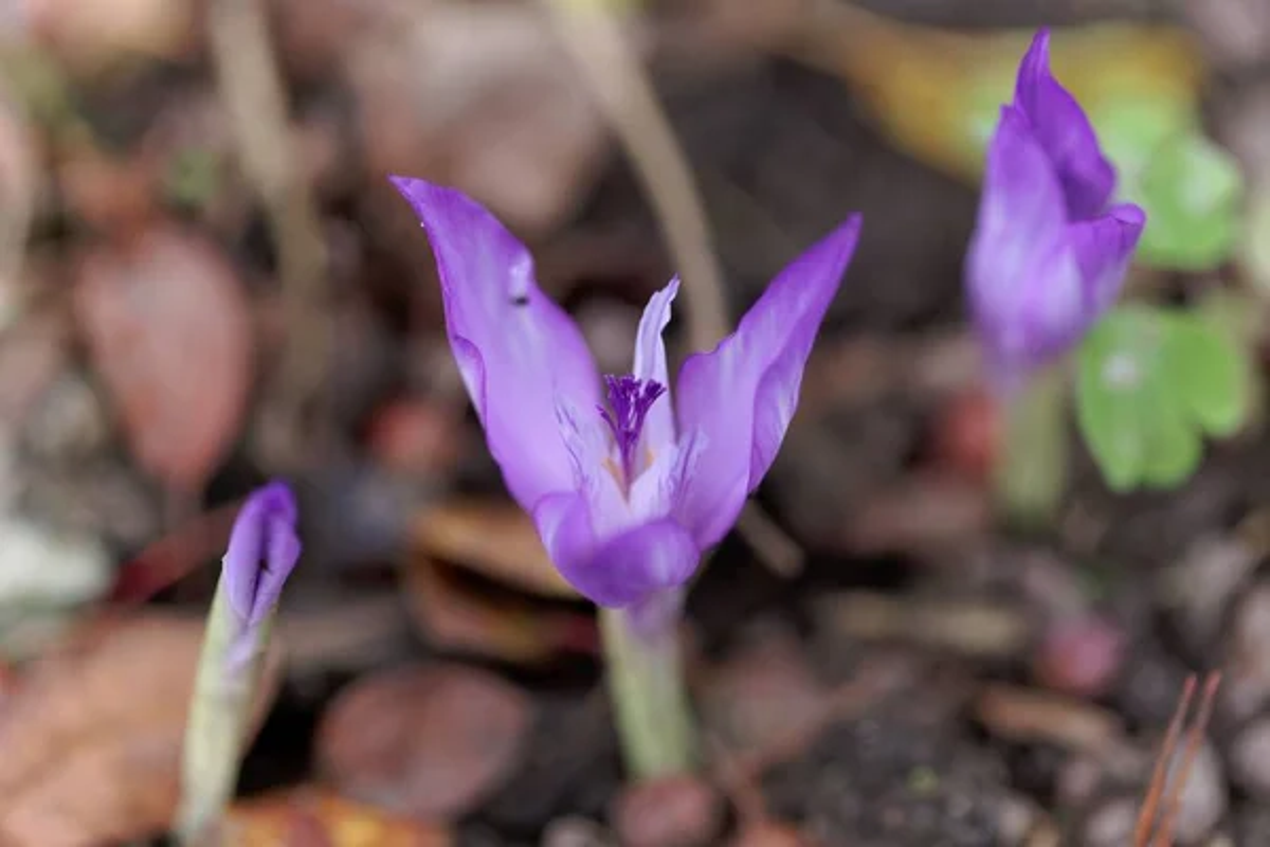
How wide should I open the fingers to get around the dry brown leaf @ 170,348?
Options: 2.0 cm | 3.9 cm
2.0 cm
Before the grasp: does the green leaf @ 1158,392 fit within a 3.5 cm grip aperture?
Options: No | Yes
Yes
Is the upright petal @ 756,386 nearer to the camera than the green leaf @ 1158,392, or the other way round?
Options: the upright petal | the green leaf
the upright petal
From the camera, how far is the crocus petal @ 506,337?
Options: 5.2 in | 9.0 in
9.0 in
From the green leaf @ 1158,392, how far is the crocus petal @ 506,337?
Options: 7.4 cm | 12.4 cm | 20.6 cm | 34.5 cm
7.4 cm
